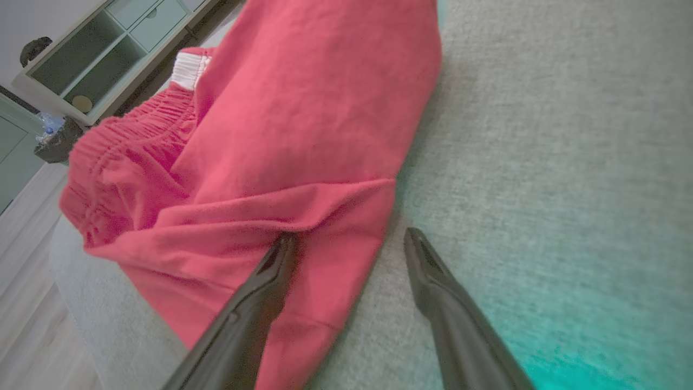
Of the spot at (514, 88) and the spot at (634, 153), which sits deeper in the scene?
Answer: The spot at (514, 88).
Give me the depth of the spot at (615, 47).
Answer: 3.5 inches.
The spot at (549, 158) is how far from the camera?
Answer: 3.3 inches.
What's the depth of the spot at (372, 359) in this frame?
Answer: 3.3 inches.
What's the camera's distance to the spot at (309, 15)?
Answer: 3.3 inches.
